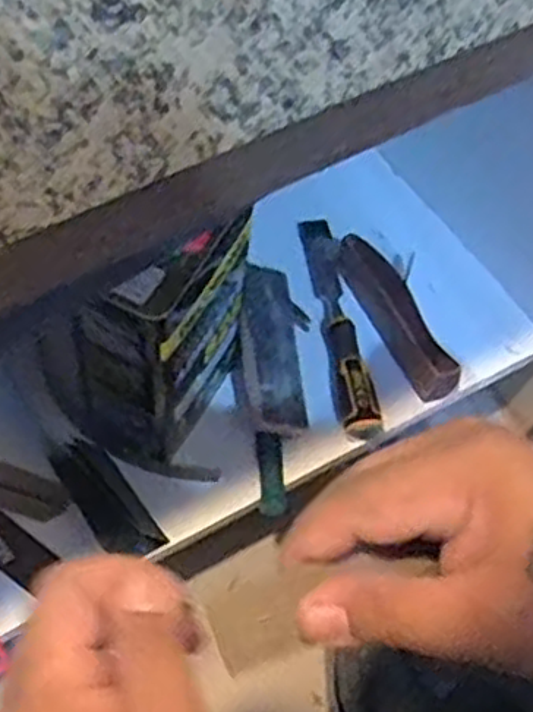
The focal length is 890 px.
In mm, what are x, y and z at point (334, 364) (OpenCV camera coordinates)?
(69, 11, 923)

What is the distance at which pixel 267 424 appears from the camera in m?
0.840

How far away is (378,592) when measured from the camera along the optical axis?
0.278 m

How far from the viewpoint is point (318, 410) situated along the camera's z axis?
2.967 ft

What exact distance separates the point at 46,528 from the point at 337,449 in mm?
294

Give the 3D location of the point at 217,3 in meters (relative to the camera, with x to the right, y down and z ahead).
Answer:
(-0.018, -0.122, 0.331)

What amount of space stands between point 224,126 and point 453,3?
0.114 m

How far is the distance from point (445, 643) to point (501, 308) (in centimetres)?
77.1

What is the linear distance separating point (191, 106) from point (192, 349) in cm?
41.1

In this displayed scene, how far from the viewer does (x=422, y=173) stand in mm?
1069

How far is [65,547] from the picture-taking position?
78.7cm

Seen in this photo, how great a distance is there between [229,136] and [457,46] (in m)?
0.120

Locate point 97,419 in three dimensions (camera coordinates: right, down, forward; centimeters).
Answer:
(-15.9, 6.1, 82.4)

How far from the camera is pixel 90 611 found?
0.905 ft

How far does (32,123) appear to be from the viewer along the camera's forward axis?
320mm

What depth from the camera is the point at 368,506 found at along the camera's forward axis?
275mm

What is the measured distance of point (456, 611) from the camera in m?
0.269
